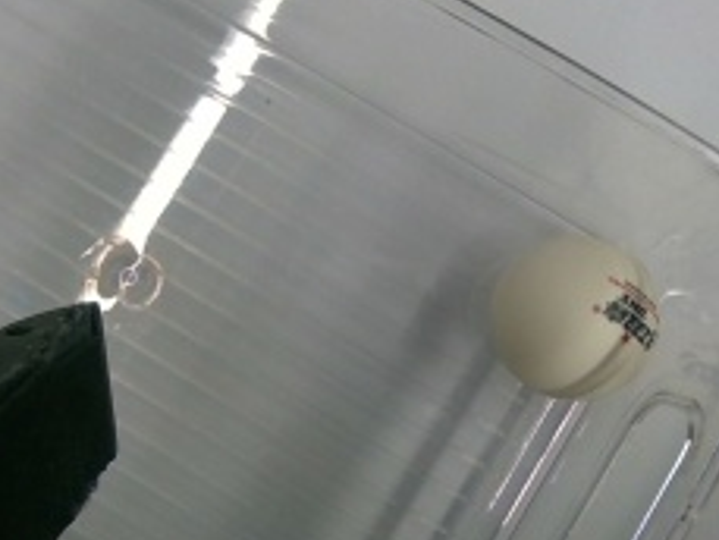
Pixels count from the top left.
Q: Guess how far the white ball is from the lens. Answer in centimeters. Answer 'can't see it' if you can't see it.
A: 15.2
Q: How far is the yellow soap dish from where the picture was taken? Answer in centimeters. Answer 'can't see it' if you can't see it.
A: can't see it
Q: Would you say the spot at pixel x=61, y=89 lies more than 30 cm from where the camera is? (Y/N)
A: N.
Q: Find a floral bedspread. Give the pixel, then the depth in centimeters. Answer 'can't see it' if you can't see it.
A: can't see it
